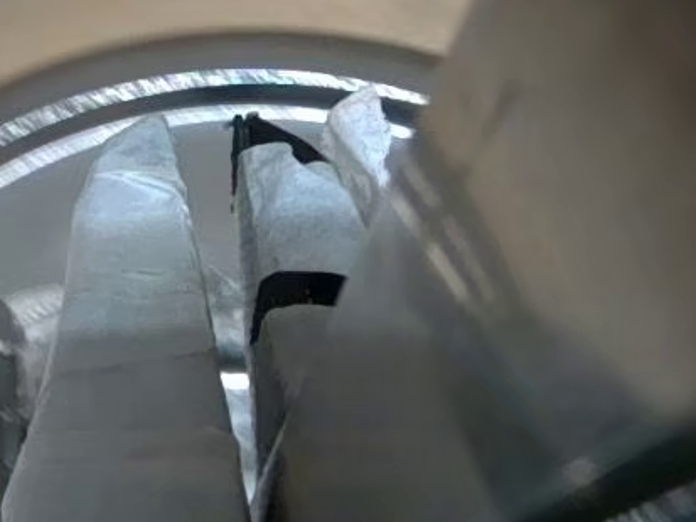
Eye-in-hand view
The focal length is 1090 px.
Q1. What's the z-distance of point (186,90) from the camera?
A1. It's roughly 22.9cm from the lens.

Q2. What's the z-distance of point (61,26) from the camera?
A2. It's roughly 22.6cm from the lens.

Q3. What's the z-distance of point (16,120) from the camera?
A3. It's roughly 21.9cm from the lens.

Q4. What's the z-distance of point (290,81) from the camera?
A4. It's roughly 23.3cm from the lens.

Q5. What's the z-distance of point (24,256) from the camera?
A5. It's roughly 21.4cm from the lens.

